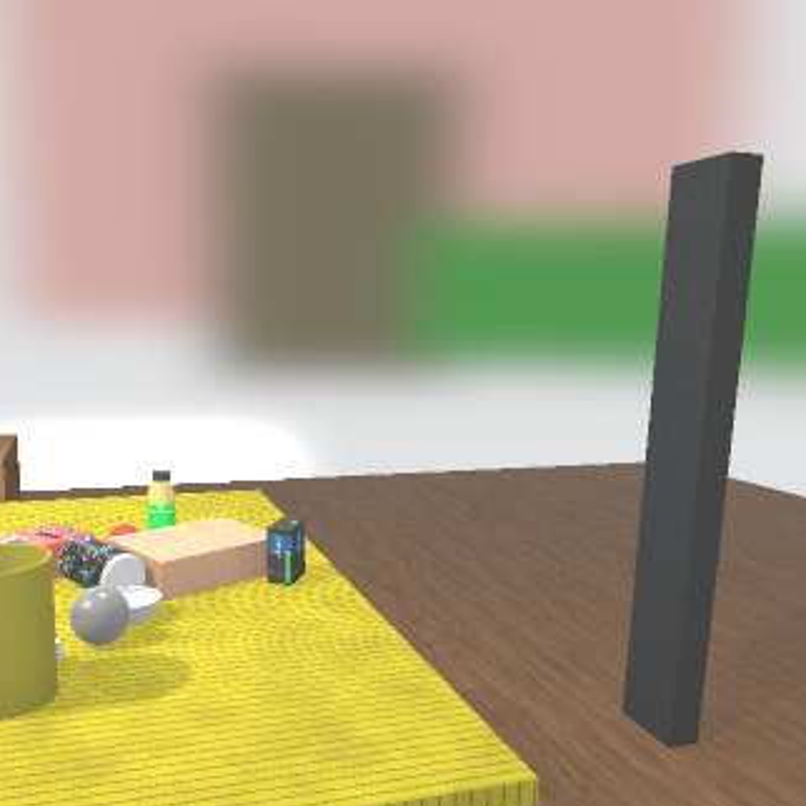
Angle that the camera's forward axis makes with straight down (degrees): 84
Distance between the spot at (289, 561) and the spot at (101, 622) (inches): 12.1
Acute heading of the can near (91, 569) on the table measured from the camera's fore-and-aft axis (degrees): 49
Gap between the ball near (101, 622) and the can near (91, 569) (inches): 3.1
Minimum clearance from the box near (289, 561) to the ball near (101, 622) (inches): 9.6
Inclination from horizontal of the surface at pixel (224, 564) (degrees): 89
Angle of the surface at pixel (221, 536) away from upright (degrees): 88
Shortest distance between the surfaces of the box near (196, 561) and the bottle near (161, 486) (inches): 2.6
